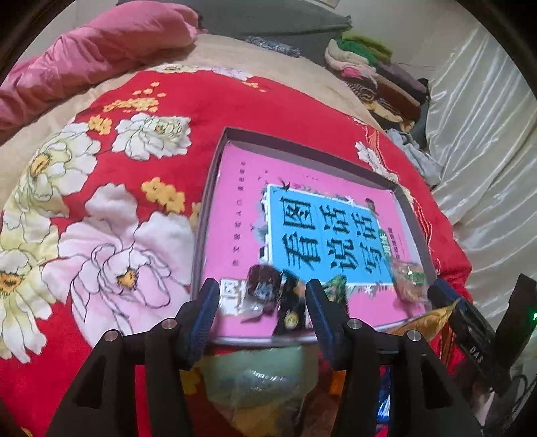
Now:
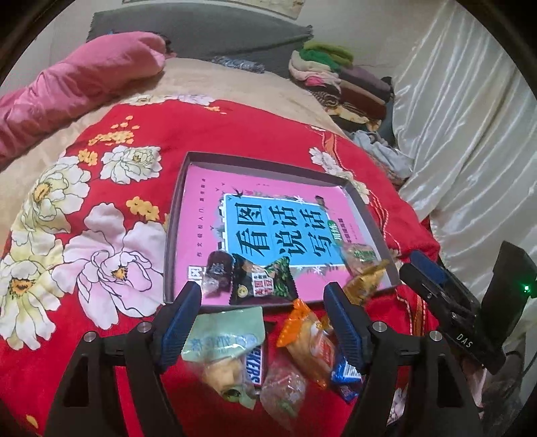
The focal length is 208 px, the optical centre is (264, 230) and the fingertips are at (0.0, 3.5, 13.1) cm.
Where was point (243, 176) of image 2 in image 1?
[290, 165]
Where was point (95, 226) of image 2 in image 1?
[99, 212]
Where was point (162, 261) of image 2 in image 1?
[188, 268]
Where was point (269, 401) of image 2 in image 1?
out of view
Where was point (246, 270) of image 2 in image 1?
[298, 294]
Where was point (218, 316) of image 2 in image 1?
[261, 355]
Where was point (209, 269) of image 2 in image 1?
[253, 289]
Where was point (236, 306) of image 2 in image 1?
[281, 340]
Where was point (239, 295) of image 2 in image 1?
[287, 326]
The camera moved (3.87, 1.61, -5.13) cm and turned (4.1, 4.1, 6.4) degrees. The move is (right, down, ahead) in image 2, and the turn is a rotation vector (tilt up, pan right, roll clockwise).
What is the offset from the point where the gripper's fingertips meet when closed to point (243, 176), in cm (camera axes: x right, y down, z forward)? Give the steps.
Same point in image 1: (290, 165)
Lens distortion: small
Without the rotation = (290, 165) rotated by (-4.1, -4.1, -6.4) degrees = (268, 180)
Parallax in x = 268 - 243 = 25 px
Pixels from centre = 268 - 264 = 4 px
Depth = (focal length * move right - pixels from centre * move ahead) / parallax = (208 * 3.87 - 4 * (-5.13)) / 25 = (804.96 - (-20.52)) / 25 = 825.48 / 25 = 33.0 cm
Right of the camera = (x - centre x) * depth / focal length = (243 - 264) * 33.0 / 208 = -3.3 cm
Down from the camera = (y - centre y) * depth / focal length = (176 - 230) * 33.0 / 208 = -8.6 cm
From the fingertips = (right, down, depth) - fingertips = (-3.3, -8.6, 33.0) - (0.0, 3.5, 13.1) = (-3.3, -12.1, 19.9) cm
Between the fingers? no
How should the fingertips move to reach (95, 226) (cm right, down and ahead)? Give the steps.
Same point in image 1: (99, 212)
Lens distortion: too large to triangulate
Depth by eye: about 18.2 cm
Right of the camera: about -19.6 cm
Down from the camera: about -0.5 cm
From the fingertips = (right, down, depth) - fingertips = (-19.6, -0.5, 18.2) - (0.0, 3.5, 13.1) = (-19.6, -4.0, 5.1) cm
Between the fingers? no
